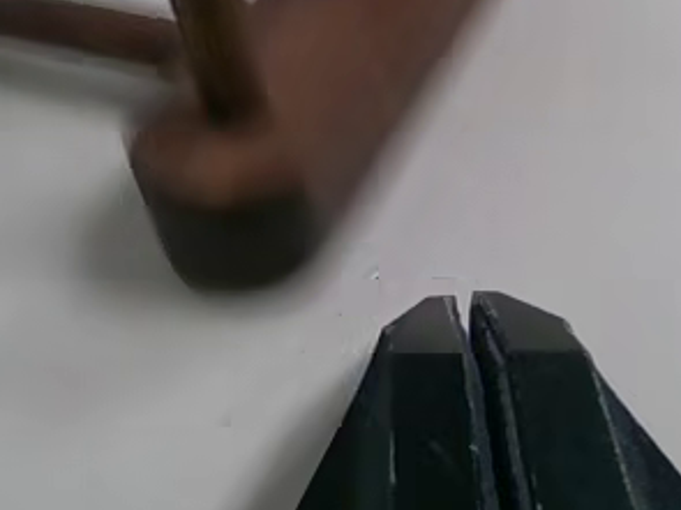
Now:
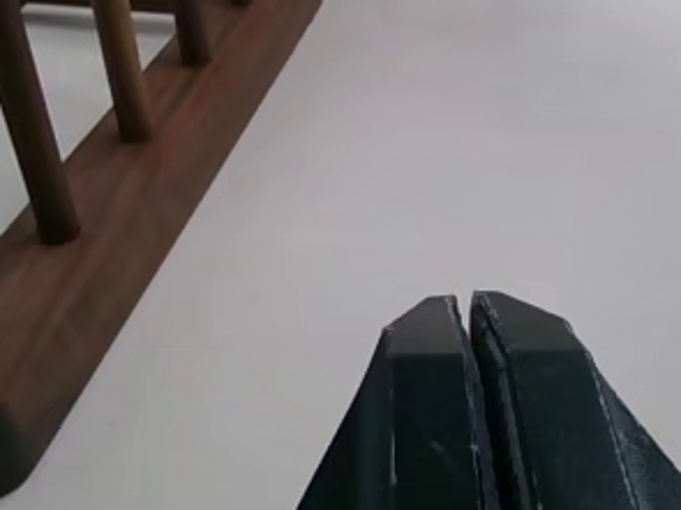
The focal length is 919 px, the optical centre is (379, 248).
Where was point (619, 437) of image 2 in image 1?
on the gripper
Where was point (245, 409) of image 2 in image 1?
[615, 221]
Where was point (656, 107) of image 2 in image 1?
out of view
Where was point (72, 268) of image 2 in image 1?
[384, 2]
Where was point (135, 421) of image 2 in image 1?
[459, 221]
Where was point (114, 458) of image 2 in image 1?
[433, 267]
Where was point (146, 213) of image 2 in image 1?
out of view
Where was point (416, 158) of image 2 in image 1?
out of view
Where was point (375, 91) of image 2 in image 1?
out of view
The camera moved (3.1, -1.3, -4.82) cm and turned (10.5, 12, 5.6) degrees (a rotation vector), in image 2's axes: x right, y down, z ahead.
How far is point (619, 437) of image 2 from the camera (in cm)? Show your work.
In image 1: it moves with the camera, so can't triangulate
Estimated depth: about 7.3 cm
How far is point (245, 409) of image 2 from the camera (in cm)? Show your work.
In image 1: (615, 221)
Lens distortion: small
Corrected for the turn = (615, 221) rotated by (-10.5, -12, -5.6) degrees = (423, 376)
Parallax in x = 423 - 245 = 178 px
Pixels from centre = 423 - 379 = 44 px
Depth = (focal length * move right - pixels from centre * move ahead) / parallax = (919 * 3.1 - 44 * (-4.82)) / 178 = (2848.9 - (-212.08)) / 178 = 3060.98 / 178 = 17.2 cm
